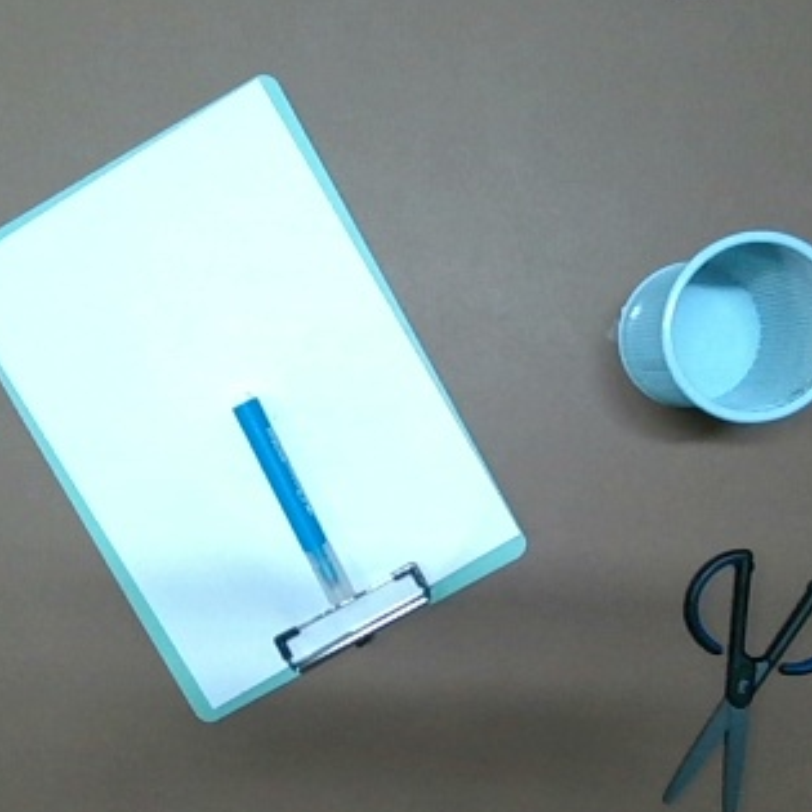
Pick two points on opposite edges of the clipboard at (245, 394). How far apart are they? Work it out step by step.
True span ≈ 22.1 cm
Endpoints: (68, 491), (401, 310)
Span in the image = √((401 − 68)² + (491 − 310)²) = 379 px
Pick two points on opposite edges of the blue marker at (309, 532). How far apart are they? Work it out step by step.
True span ≈ 12.9 cm
Endpoints: (245, 404), (344, 602)
Span in the image = √((344 − 245)² + (602 − 404)²) = 221 px
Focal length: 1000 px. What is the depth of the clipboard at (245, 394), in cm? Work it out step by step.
Distance from the camera = focal length × true span ÷ span in the image = 1000 × 22.1 ÷ 379 = 58.3 cm
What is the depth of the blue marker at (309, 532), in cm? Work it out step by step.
Distance from the camera = focal length × true span ÷ span in the image = 1000 × 12.9 ÷ 221 = 58.4 cm
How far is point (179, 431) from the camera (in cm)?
58.1
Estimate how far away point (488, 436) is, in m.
0.579
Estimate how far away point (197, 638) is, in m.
0.594
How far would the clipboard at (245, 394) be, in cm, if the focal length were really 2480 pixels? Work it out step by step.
Distance from the camera = focal length × true span ÷ span in the image = 2480 × 22.1 ÷ 379 = 144.6 cm
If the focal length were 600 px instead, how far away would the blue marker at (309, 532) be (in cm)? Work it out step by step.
Distance from the camera = focal length × true span ÷ span in the image = 600 × 12.9 ÷ 221 = 35.0 cm
